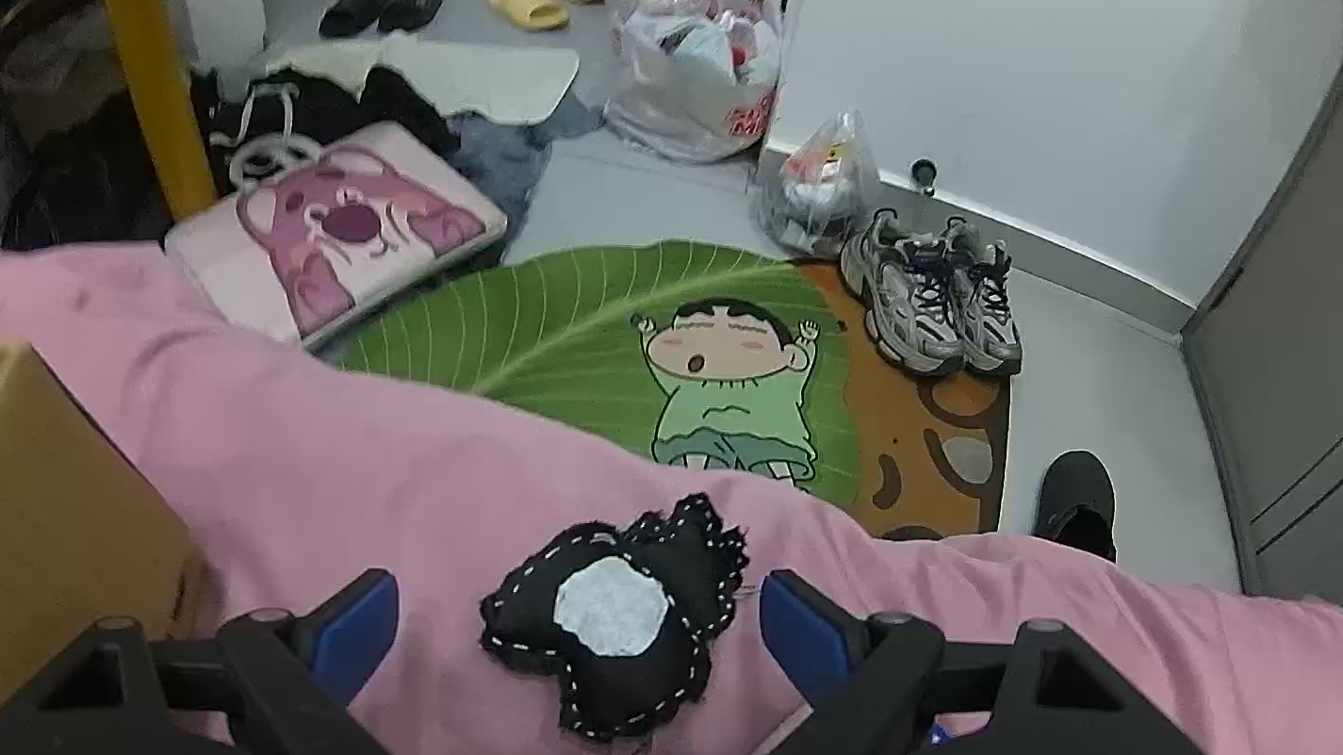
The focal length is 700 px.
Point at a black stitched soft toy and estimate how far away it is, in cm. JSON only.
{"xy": [612, 619], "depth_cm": 16.7}
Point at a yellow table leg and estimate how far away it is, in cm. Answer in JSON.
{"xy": [139, 21], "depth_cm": 60.3}
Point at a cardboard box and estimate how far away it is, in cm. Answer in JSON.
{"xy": [16, 501], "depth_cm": 10.4}
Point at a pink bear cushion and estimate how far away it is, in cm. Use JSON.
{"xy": [336, 228], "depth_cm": 82.2}
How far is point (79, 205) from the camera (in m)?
0.826
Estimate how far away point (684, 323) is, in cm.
89.4
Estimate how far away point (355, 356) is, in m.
0.817
